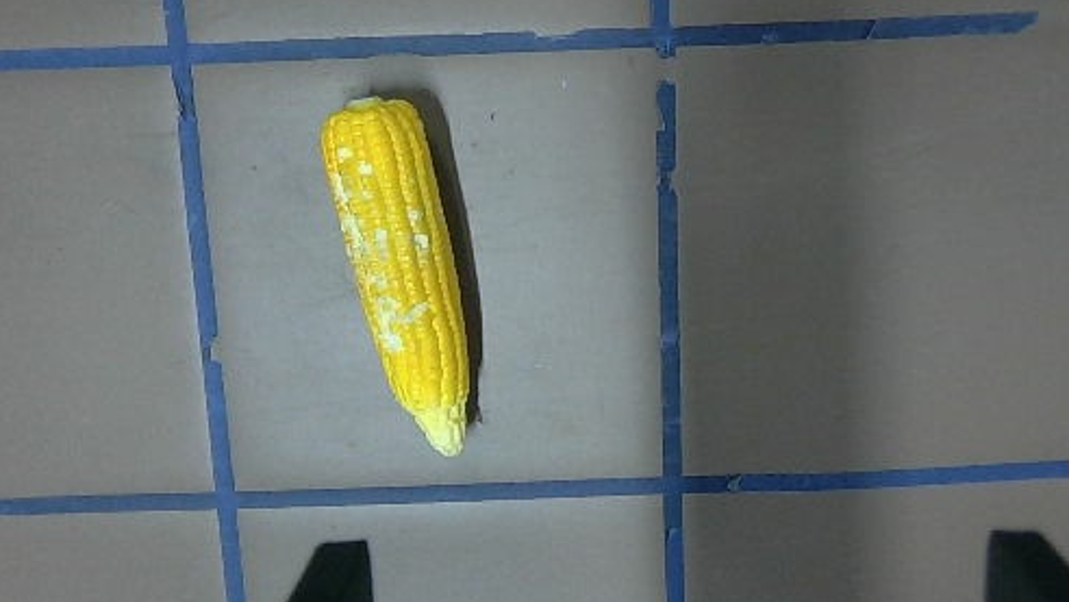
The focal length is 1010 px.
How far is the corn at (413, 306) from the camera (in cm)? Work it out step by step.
Real span ≈ 18.2 cm
Edges: (363, 101), (451, 456)
Span in pixels = √((451 − 363)² + (456 − 101)²) = 366 px
Distance from the camera = focal length × real span ÷ span in pixels = 1010 × 18.2 ÷ 366 = 50.2 cm
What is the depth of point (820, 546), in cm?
54.6
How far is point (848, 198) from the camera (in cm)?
51.0
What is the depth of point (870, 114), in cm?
50.2
